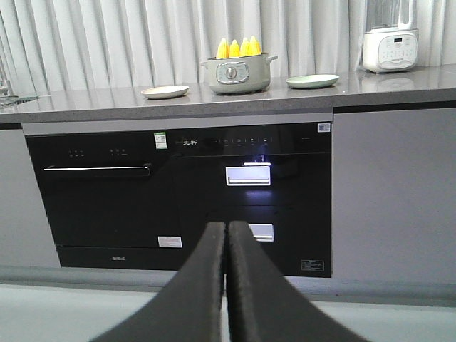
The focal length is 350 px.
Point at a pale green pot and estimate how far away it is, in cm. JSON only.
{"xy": [236, 75], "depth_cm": 126.1}
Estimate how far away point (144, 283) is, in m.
1.569
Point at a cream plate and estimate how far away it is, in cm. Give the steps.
Location: (165, 91)
Opposite edges: (142, 94), (188, 90)
Size in the image = sqrt((188 - 142)**2 + (94 - 90)**2) = 46 px
Physical size ~ 18.0 cm
Distance = focal length * physical size / size in the image = 350 * 18.0 / 46 = 137.0 cm
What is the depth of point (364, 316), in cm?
131.8
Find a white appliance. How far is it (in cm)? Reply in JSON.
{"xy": [390, 48], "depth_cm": 143.4}
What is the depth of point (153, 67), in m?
1.881
